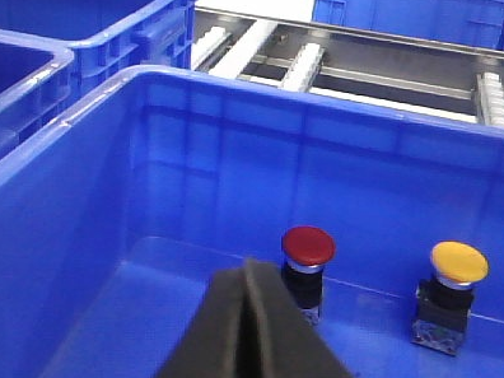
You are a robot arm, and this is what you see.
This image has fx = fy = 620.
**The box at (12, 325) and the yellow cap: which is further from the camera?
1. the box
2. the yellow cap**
2.

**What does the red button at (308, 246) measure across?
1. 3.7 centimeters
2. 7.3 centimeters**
1.

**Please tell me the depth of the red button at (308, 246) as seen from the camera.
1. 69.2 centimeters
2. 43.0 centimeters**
2.

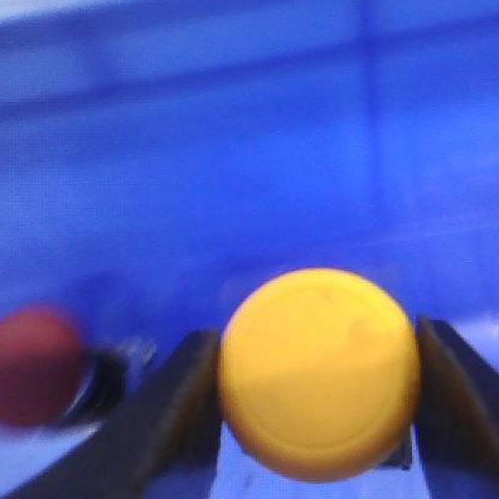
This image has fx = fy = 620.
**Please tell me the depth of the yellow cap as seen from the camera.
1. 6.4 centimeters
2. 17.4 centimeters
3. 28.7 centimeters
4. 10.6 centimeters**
4.

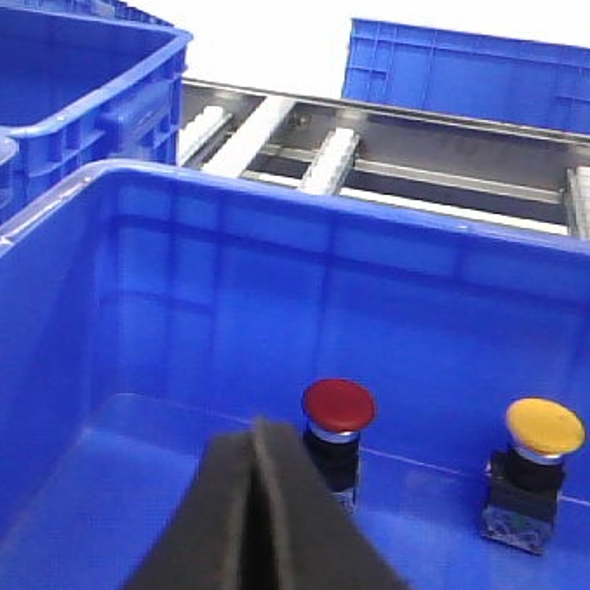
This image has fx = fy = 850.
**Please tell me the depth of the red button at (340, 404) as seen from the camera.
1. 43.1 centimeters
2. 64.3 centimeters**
1.

